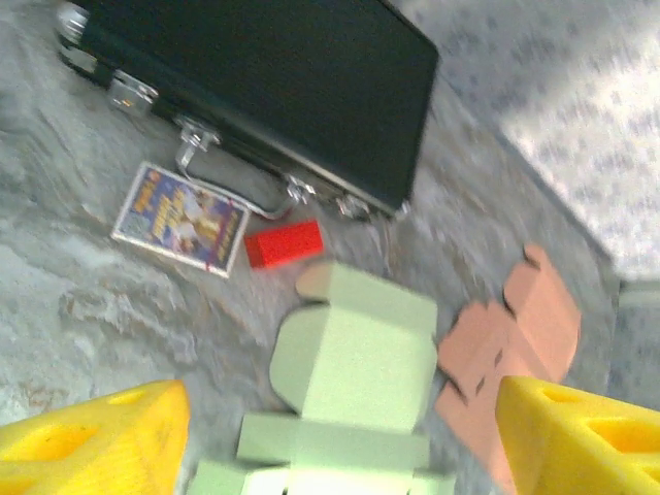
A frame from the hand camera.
Distance, the red block at column 284, row 243 to the closed black case at column 267, row 94?
approx. 11.9 cm
What is the length of the red block at column 284, row 243 at its widest or tallest, whichever is longer?
approx. 6.7 cm
Measured side to side, is the red block at column 284, row 243 larger than 1 cm? Reply YES or NO.
YES
i wonder if the small picture card at column 180, row 219 is wider than 14 cm
Reply YES or NO.
NO
